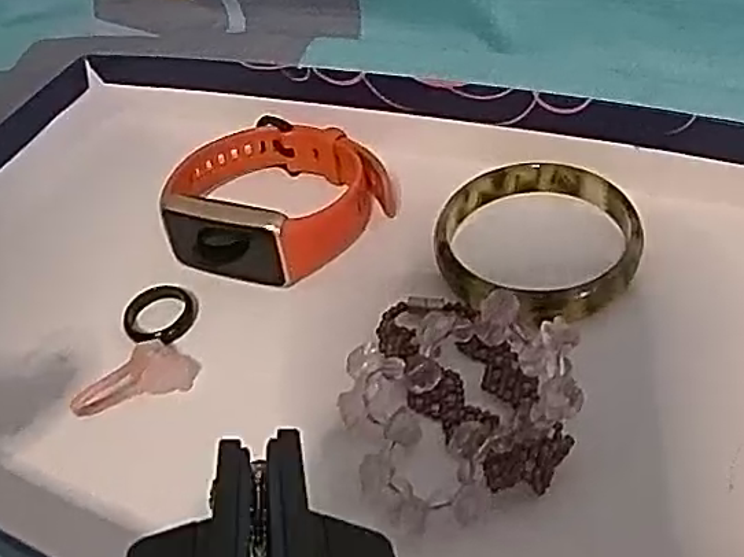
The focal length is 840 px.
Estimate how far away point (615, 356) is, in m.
0.206
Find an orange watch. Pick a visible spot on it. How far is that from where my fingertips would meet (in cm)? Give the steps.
Where the fingertips would meet: pixel (255, 487), depth: about 12.9 cm
Orange watch: pixel (225, 239), depth: about 25.3 cm
Ahead = object depth - fingertip depth = 25.3 - 12.9 = 12.4 cm
Right of the fingertips: about -0.8 cm
Down from the fingertips: about -4.2 cm
Total distance = sqrt(ahead^2 + right^2 + down^2) = sqrt(12.4^2 + (-0.8)^2 + (-4.2)^2) = 13.1 cm
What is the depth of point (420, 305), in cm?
23.2
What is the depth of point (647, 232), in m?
0.233
